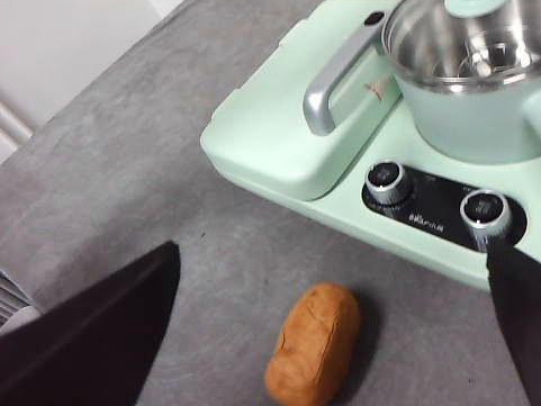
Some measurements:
Query: Should the gripper move to the right or to the left in order to line up with the potato?
Result: Left
Query: Lateral alignment with the lid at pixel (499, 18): which direction should the gripper move?
Result: Right
